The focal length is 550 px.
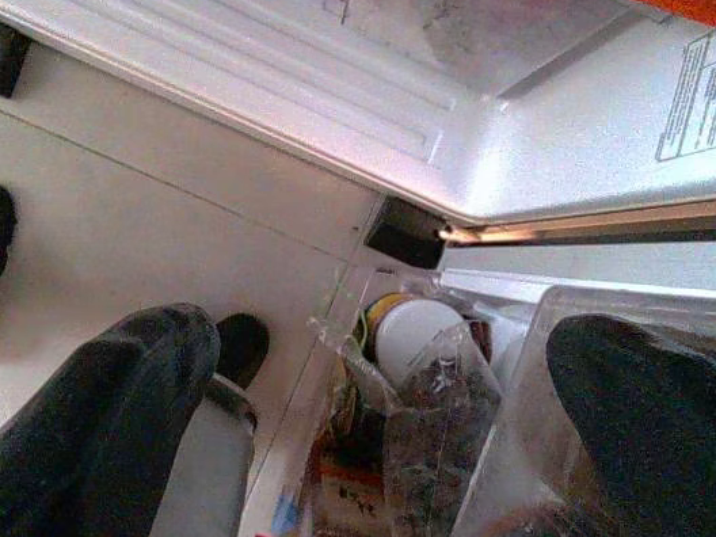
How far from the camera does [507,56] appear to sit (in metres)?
0.45

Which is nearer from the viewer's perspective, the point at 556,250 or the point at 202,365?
the point at 202,365

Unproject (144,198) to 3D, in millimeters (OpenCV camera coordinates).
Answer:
(-243, -79, 614)

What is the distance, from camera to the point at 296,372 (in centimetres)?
65.6

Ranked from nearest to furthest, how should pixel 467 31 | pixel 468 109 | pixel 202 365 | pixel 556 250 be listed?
pixel 202 365 → pixel 556 250 → pixel 467 31 → pixel 468 109

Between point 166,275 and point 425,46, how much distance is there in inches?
14.75

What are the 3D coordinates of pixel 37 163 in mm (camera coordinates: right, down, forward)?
(-357, -117, 595)

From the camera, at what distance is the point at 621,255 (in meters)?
0.28

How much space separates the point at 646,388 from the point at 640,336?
0.037ft

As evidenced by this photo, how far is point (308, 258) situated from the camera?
0.65 meters

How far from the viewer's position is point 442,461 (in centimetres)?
36.8

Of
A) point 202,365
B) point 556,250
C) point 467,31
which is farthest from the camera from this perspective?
point 467,31

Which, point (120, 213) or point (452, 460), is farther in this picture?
point (120, 213)

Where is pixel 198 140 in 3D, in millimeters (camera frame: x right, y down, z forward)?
(-179, -143, 610)

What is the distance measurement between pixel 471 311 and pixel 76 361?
16.69 inches

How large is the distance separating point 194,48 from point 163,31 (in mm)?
31

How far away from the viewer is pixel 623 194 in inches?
12.47

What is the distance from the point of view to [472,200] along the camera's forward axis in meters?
0.54

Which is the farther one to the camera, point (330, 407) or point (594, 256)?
point (330, 407)

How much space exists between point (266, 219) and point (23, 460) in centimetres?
58.4

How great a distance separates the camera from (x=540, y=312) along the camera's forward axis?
254 mm

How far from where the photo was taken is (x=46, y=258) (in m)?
0.60

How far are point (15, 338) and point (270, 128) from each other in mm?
379
